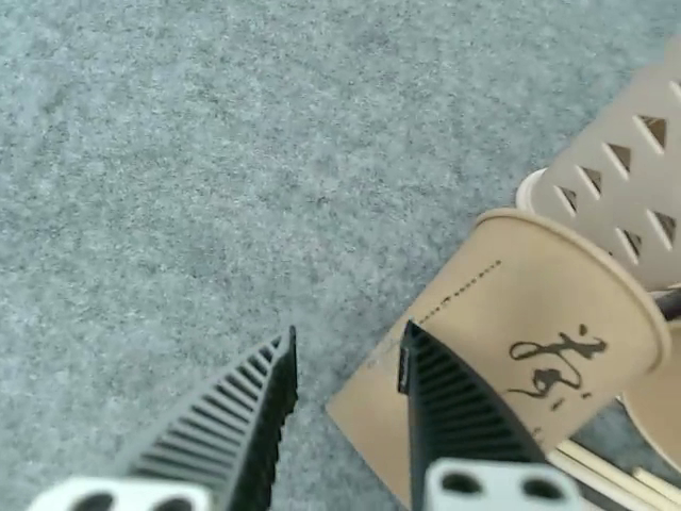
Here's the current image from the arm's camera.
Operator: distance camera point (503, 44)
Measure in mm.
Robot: About 252 mm
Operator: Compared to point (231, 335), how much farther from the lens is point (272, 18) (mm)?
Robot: About 52 mm
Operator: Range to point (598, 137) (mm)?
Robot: About 170 mm
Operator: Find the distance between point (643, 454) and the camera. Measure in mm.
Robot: About 191 mm
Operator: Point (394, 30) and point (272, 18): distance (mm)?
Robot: About 60 mm
